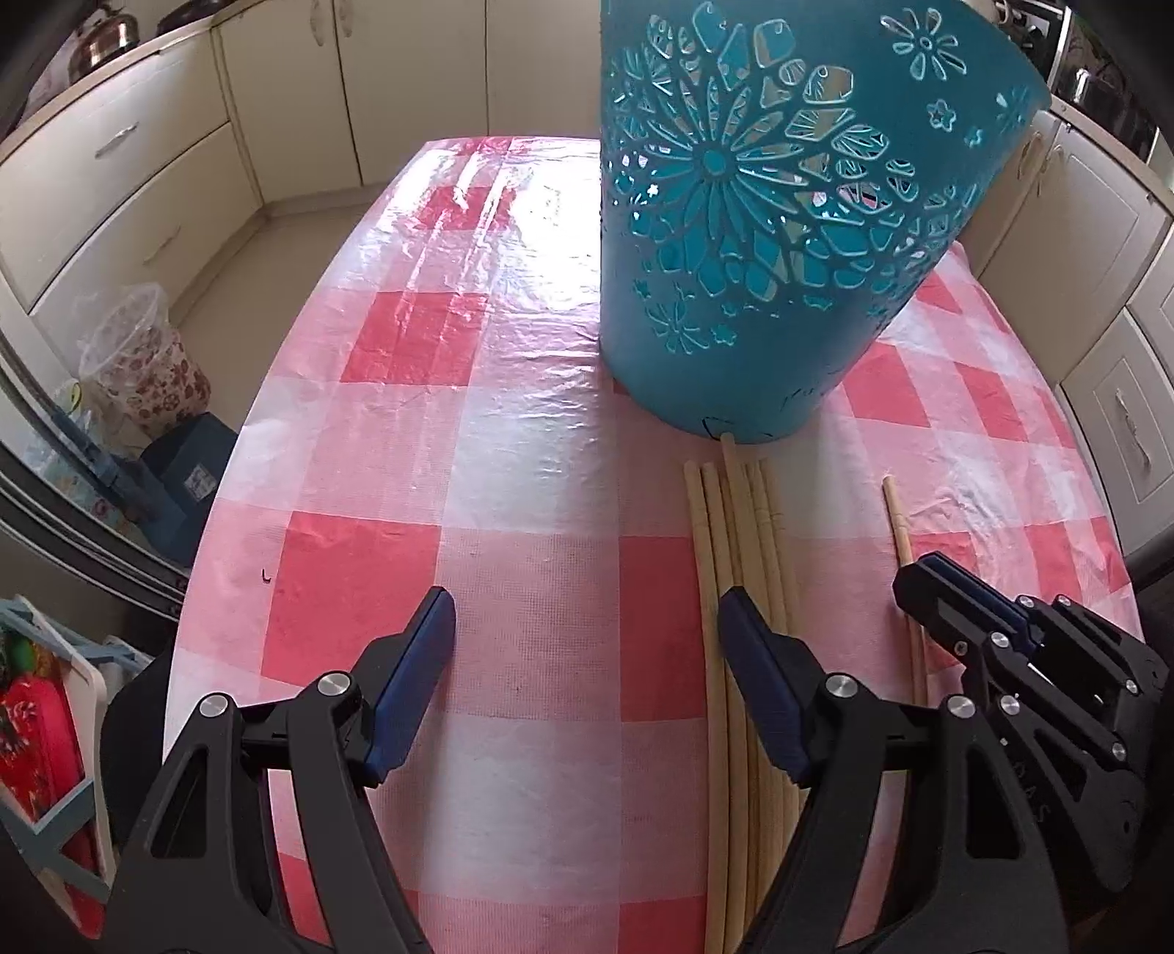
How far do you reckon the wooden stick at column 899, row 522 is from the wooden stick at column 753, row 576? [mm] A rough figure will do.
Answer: 74 millimeters
